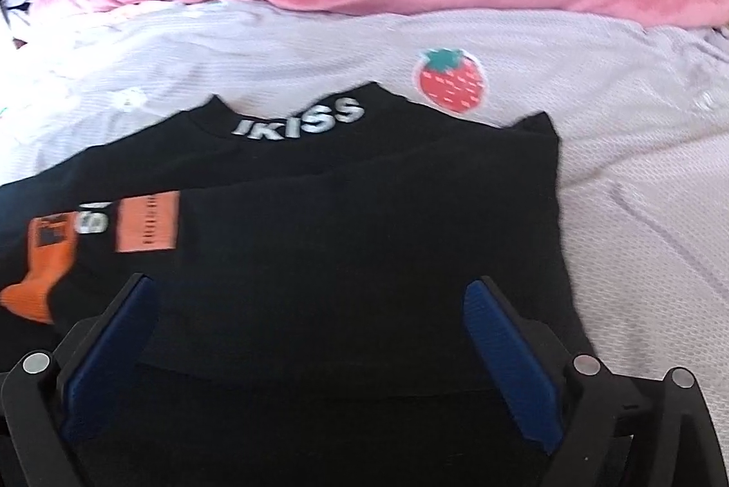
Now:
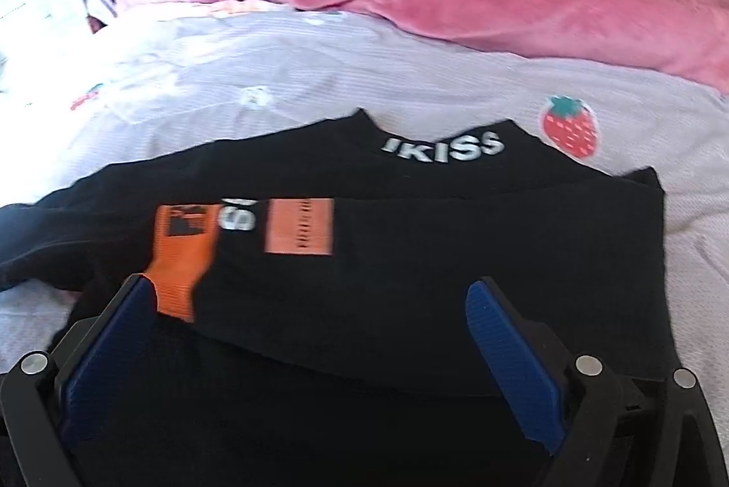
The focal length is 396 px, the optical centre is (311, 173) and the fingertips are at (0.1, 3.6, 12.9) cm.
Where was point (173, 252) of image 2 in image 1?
[42, 262]
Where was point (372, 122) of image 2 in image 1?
[227, 106]
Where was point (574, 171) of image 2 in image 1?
[443, 127]
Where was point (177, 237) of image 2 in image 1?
[45, 247]
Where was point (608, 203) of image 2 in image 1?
[485, 158]
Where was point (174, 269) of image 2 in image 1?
[42, 278]
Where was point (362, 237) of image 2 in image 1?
[207, 225]
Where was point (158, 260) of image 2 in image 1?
[32, 271]
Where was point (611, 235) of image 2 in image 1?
[487, 195]
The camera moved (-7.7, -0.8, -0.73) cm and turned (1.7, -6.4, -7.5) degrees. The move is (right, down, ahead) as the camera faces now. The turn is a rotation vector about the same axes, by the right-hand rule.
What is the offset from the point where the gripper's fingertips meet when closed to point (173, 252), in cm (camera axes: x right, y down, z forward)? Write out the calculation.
Same point in image 1: (42, 262)
Lens distortion: too large to triangulate
Estimated depth: about 25.5 cm
Right of the camera: about -9.4 cm
Down from the camera: about 5.4 cm
Offset = (right, down, depth) - fingertips = (-9.4, 5.4, 25.5) - (0.1, 3.6, 12.9) = (-9.5, 1.8, 12.6) cm
Is that point where the fingertips would close? no
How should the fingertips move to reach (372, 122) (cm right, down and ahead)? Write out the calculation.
Same point in image 1: (227, 106)
Lens distortion: small
Without the rotation = (227, 106) rotated by (-1.7, 6.4, 7.5) degrees = (281, 112)
Parallax in x = 281 - 372 = -91 px
Pixels from centre = 281 - 311 = -30 px
Depth = (focal length * move right - pixels from centre * move ahead) / parallax = (396 * (-7.7) - (-30) * (-0.73)) / (-91) = (-3049.2 - 21.9) / (-91) = -3071.1 / (-91) = 33.7 cm
Right of the camera = (x - centre x) * depth / focal length = (372 - 311) * 33.7 / 396 = 5.2 cm
Down from the camera = (y - centre y) * depth / focal length = (122 - 173) * 33.7 / 396 = -4.3 cm
Offset = (right, down, depth) - fingertips = (5.2, -4.3, 33.7) - (0.1, 3.6, 12.9) = (5.1, -7.9, 20.8) cm
Is that point where the fingertips would close? no
